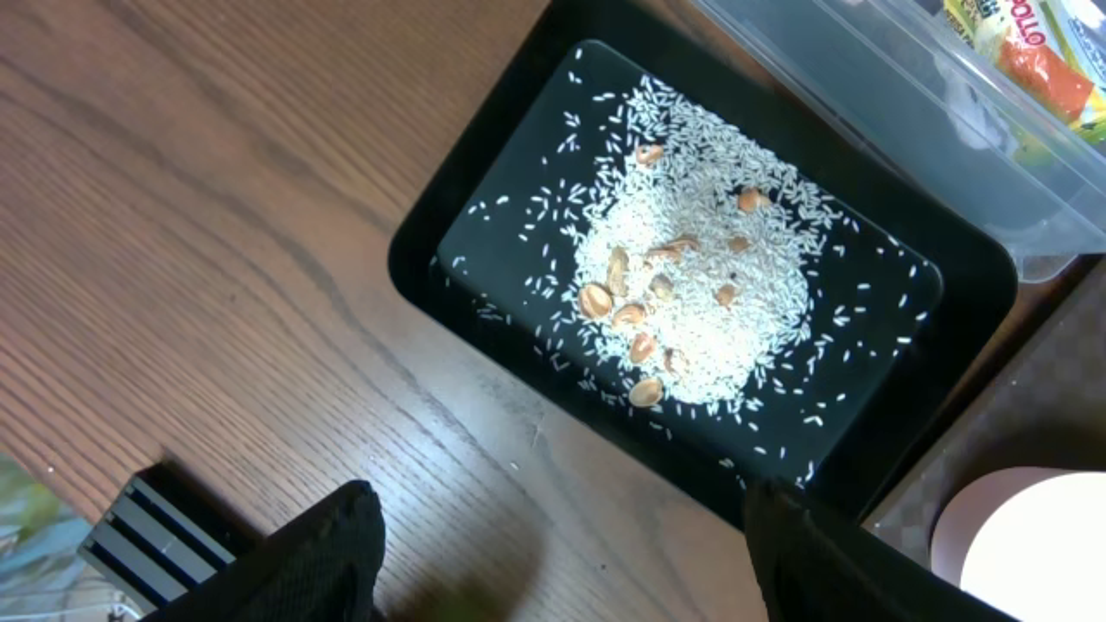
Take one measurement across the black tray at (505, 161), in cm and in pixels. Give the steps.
Real span ≈ 27.4 cm
Edges: (476, 117), (933, 429)
Span in pixels = √((933 - 476)² + (429 - 117)²) = 553 px
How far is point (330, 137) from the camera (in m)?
0.33
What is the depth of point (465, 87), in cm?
32.1
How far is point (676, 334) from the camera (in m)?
0.31
